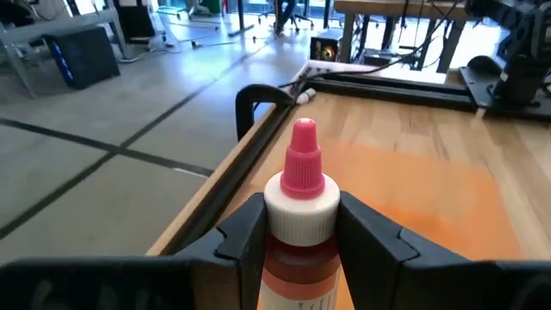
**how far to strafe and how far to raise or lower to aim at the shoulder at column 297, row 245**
About 0.3cm to the left and 0.5cm down.

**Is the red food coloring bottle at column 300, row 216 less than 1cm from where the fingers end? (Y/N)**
N

